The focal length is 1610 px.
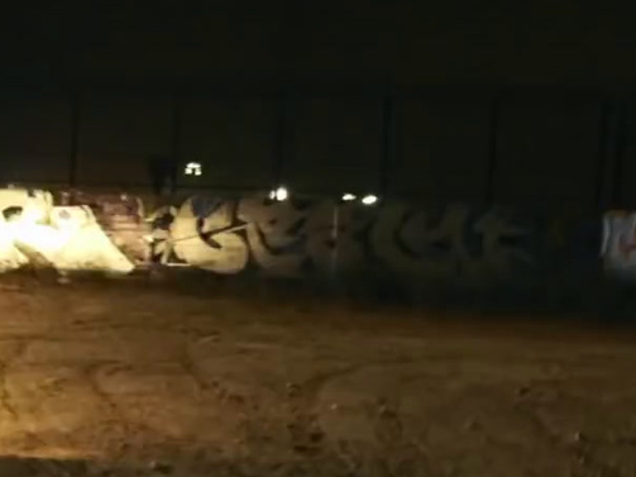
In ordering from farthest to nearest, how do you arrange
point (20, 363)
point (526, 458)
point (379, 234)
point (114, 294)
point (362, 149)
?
point (362, 149)
point (379, 234)
point (114, 294)
point (20, 363)
point (526, 458)

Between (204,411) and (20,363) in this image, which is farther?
(20,363)

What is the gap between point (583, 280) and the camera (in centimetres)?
2680

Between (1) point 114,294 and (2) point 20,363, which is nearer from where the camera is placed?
(2) point 20,363

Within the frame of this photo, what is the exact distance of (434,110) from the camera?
34.9 meters

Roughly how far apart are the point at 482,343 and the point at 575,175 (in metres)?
16.9

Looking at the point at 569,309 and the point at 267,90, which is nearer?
the point at 569,309

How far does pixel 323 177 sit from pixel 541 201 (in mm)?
4977

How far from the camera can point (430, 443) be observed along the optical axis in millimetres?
9703

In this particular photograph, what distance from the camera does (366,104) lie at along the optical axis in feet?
117

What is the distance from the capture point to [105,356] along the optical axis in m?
13.9

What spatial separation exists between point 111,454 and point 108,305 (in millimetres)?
12144

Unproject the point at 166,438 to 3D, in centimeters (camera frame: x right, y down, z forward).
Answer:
(-86, 114, 918)

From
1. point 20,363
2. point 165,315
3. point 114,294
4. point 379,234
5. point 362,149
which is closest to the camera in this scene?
point 20,363

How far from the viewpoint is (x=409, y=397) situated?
12.1m

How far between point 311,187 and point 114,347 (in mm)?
20222

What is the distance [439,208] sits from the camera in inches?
1093

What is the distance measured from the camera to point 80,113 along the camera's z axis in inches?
1364

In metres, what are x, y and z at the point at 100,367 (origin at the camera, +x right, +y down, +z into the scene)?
(-1.75, 1.04, 12.94)

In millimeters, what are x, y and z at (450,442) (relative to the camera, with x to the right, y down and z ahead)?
(779, 1216, 9812)

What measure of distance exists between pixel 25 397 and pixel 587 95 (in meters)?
25.7

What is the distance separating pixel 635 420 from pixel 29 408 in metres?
4.17

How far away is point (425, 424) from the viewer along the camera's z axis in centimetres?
1060
